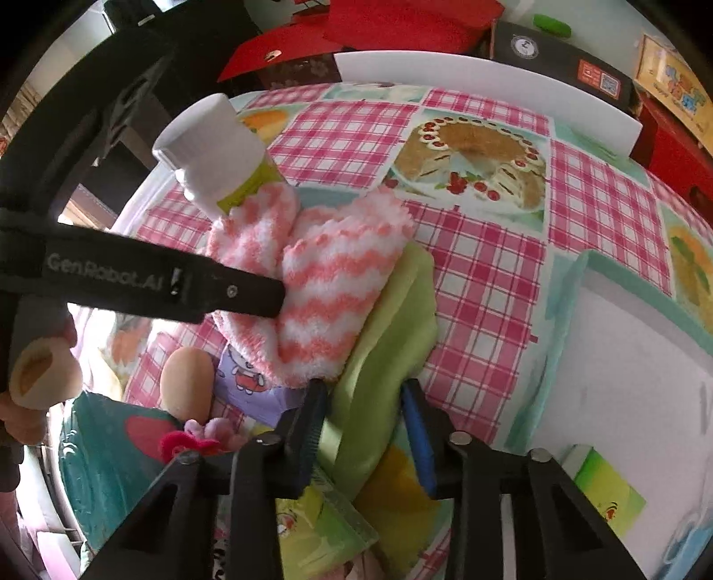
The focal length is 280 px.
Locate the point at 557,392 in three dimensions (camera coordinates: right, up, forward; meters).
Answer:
(0.096, -0.038, 0.105)

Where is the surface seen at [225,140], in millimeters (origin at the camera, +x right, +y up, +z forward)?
(-70, 90, 107)

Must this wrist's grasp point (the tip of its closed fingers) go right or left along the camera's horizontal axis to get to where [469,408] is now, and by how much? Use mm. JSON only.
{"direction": "right", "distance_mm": 50}

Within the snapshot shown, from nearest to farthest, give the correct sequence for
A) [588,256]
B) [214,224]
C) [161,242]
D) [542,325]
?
[588,256]
[542,325]
[214,224]
[161,242]

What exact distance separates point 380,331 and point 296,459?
0.064m

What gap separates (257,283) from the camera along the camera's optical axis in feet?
0.348

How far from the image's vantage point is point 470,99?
18.9 cm

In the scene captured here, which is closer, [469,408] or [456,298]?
[469,408]

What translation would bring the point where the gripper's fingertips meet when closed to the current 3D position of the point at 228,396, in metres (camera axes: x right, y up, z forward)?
(-0.076, -0.009, 0.007)

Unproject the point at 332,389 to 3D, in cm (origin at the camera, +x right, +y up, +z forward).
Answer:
(-1.3, -3.2, 11.6)

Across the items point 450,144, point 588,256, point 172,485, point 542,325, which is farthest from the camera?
point 450,144

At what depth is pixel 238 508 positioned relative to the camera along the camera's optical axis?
4.8 cm

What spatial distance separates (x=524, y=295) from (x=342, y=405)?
10.9cm

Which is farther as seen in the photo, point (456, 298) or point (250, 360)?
point (456, 298)

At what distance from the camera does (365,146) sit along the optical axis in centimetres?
19.2

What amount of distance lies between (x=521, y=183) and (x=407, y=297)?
12.7 centimetres

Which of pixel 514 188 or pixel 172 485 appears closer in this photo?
pixel 172 485

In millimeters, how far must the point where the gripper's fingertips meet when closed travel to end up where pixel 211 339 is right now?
106

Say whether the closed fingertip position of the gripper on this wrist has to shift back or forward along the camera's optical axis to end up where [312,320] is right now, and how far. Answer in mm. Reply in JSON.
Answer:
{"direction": "back", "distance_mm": 20}

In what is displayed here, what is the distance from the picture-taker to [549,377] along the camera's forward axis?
0.091 meters

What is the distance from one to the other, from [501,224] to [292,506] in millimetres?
183

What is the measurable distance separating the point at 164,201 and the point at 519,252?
0.341 meters

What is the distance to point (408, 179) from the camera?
171 mm

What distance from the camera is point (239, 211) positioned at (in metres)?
0.139

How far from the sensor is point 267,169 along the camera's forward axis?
139mm

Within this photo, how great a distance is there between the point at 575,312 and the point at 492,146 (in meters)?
0.141

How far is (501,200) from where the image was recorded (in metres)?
0.150
